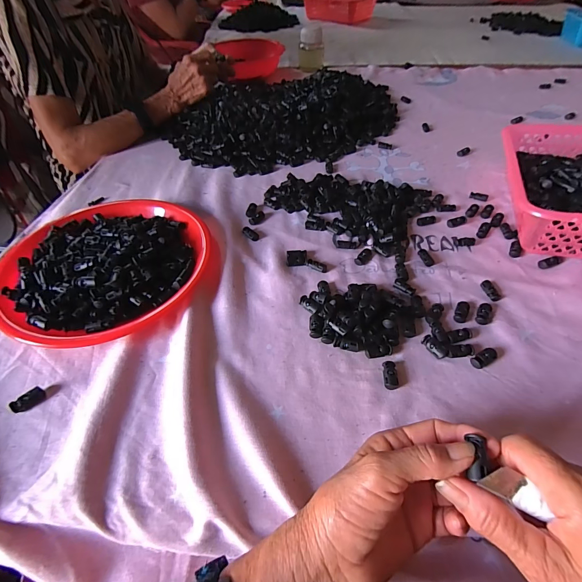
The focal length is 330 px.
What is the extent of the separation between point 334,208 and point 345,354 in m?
0.257

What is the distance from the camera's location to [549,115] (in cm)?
71.7

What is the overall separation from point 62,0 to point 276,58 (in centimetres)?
48.7

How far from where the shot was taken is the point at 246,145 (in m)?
0.607

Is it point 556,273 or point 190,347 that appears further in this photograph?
point 556,273

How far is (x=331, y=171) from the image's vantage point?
1.938 ft

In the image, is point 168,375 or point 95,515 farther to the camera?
point 168,375

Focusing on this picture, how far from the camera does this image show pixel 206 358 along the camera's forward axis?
1.123 feet

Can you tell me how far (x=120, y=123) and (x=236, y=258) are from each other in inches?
16.72

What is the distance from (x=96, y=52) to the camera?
2.175ft

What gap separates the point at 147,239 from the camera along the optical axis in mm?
419

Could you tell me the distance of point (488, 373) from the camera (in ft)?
1.098

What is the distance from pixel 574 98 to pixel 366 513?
1054 mm

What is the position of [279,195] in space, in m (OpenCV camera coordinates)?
(-0.019, -0.157, 0.535)

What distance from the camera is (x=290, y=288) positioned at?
0.408 meters

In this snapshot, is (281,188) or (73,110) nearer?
(281,188)

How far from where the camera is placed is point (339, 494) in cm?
20.5

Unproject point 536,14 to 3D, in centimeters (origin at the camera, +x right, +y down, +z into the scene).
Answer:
(88.2, -99.1, 117.1)

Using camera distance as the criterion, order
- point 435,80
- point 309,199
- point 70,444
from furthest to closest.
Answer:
point 435,80 → point 309,199 → point 70,444

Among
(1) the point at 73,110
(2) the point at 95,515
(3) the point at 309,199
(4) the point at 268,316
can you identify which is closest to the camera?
(2) the point at 95,515

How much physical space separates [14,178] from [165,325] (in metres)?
0.731

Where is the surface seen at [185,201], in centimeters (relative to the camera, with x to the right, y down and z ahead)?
(-16.9, -14.5, 52.5)

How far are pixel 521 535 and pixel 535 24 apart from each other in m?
1.629
